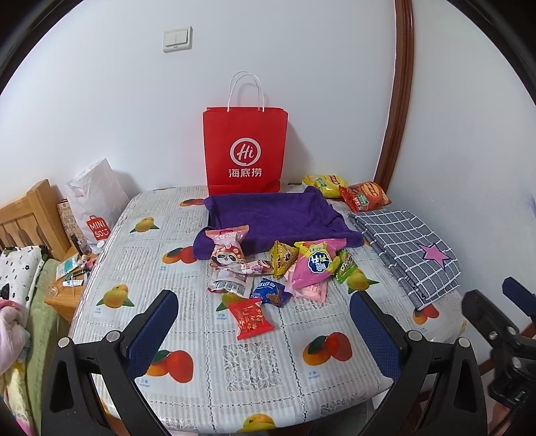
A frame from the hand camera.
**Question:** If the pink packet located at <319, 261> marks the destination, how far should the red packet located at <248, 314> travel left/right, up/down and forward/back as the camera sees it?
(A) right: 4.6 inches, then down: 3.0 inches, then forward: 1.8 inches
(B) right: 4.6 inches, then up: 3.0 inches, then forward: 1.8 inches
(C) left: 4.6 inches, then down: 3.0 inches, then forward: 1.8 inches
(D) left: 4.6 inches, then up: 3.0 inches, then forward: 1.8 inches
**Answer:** B

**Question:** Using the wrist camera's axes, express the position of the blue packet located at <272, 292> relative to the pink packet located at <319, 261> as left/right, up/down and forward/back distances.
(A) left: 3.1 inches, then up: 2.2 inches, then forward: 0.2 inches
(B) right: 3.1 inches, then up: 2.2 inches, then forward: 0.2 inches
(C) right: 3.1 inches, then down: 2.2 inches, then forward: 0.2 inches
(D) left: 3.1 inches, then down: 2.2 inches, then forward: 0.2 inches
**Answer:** D

